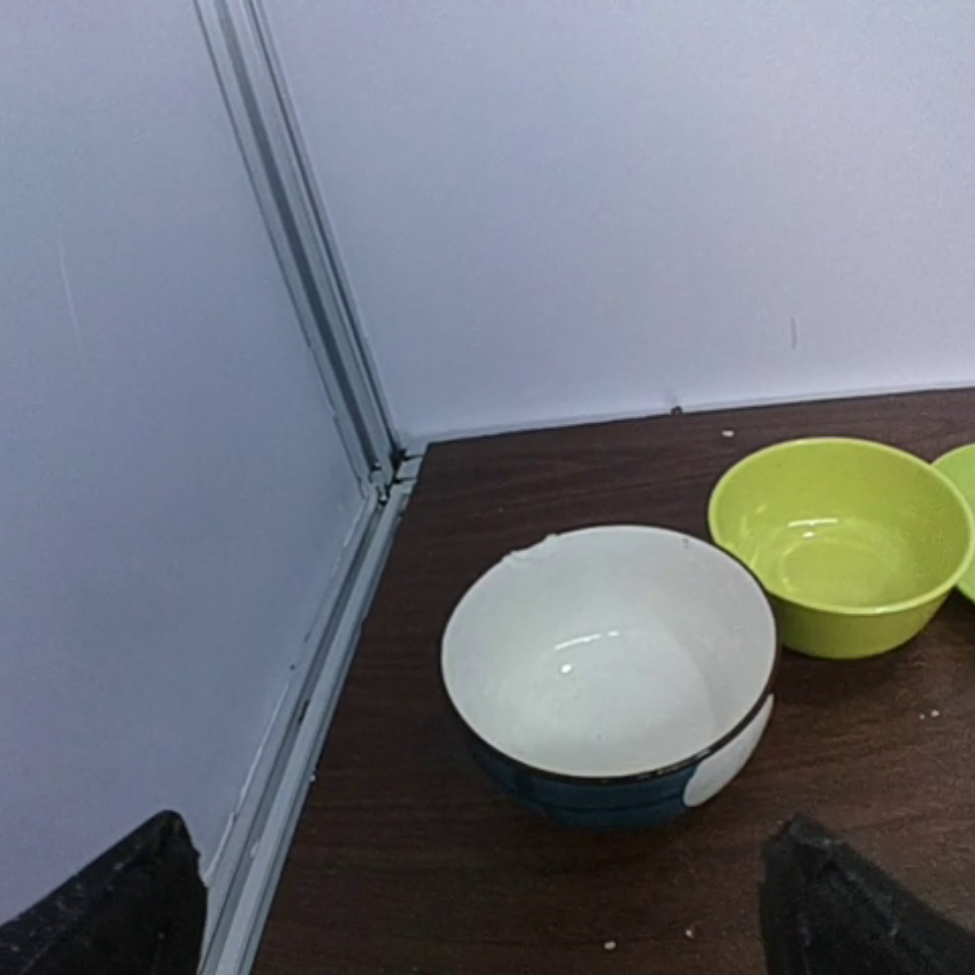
is the claw on the right of the green bowl at pixel column 856, row 537? Return a boolean.
False
The white-and-blue bowl at pixel column 612, row 651 stays put; if you carried the green bowl at pixel column 856, row 537 there, would you move it right or left across the image?
Left
